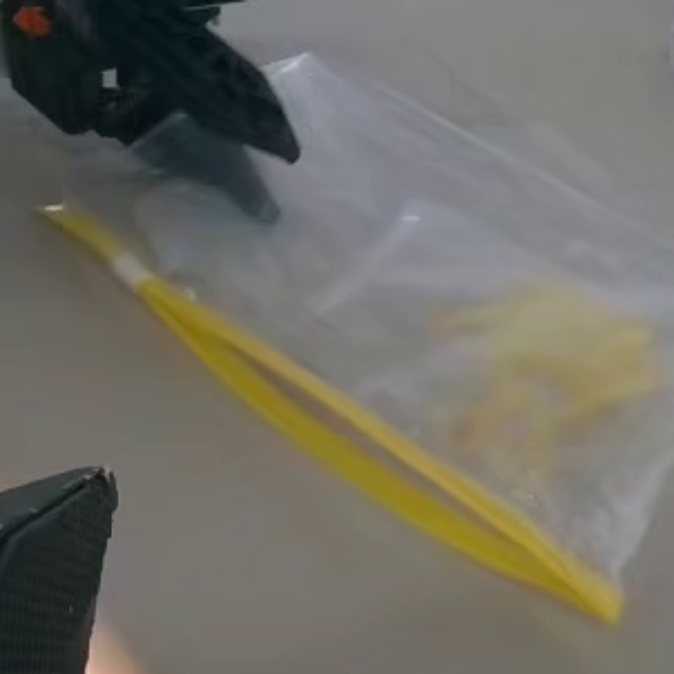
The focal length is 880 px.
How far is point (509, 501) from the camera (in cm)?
25.2
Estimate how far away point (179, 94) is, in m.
0.287
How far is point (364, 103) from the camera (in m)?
0.376
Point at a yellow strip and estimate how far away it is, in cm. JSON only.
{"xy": [485, 532], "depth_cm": 24.4}
